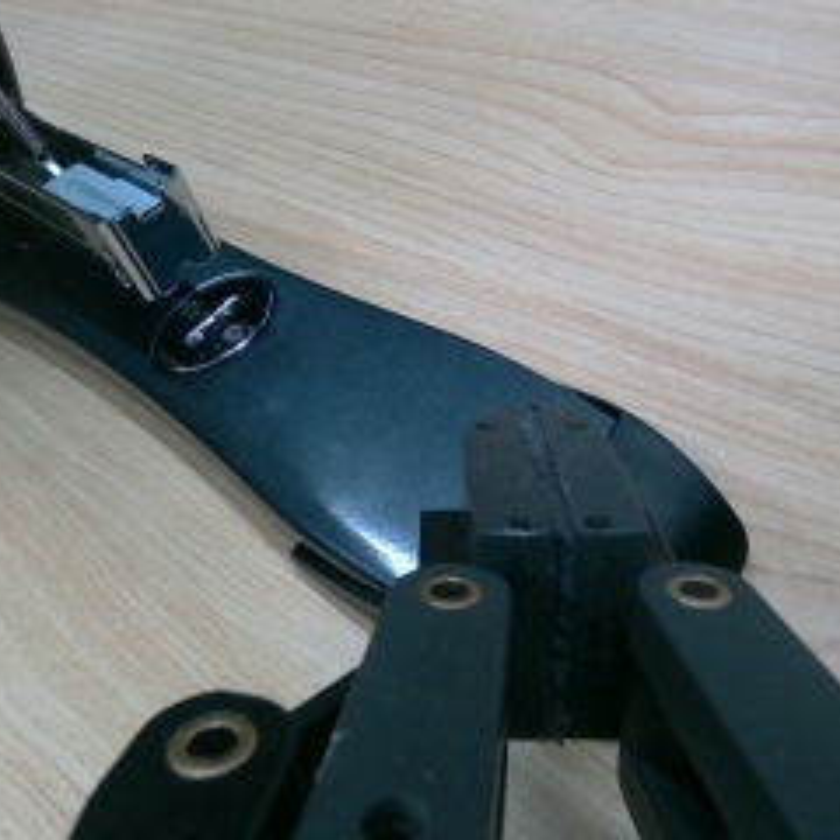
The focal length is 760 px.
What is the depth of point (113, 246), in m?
0.134
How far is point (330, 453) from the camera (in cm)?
13.1
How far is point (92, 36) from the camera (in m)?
0.307
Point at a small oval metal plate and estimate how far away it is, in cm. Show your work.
Pixel: (211, 323)
Opposite edges: (154, 353), (270, 295)
Apparent span = √((270 - 154)² + (353 - 295)²) = 130 px
True span ≈ 2.6 cm
Distance = focal length × true span / apparent span = 760 × 2.6 / 130 = 15.2 cm
